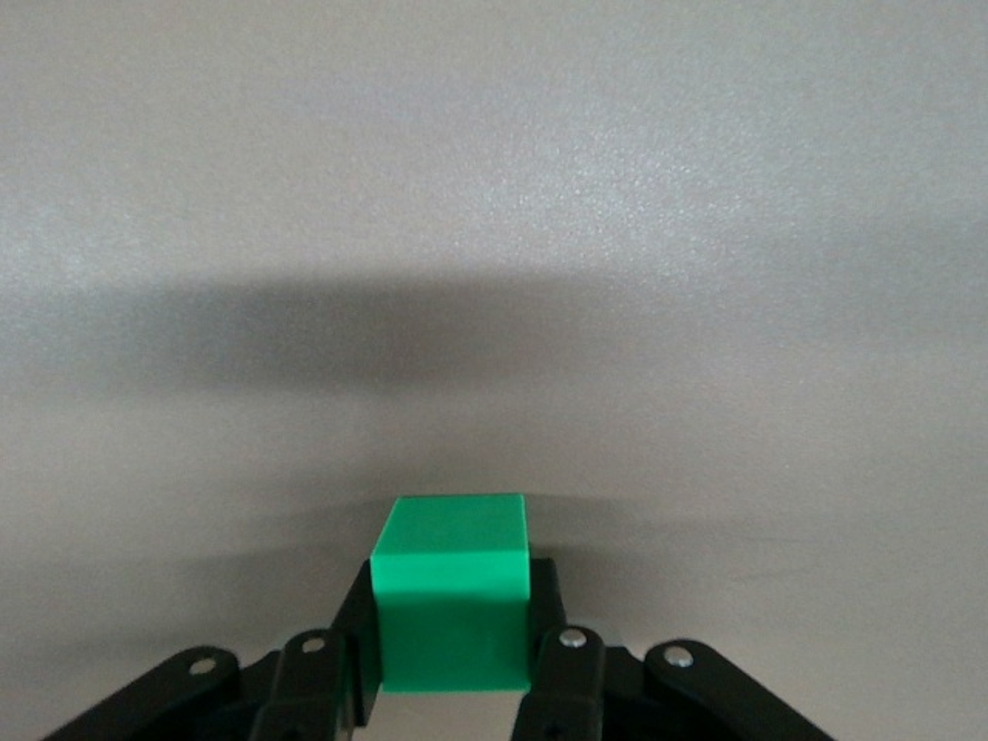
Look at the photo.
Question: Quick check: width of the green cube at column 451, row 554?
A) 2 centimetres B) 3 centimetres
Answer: B) 3 centimetres

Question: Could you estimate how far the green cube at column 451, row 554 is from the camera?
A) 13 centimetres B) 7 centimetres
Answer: A) 13 centimetres

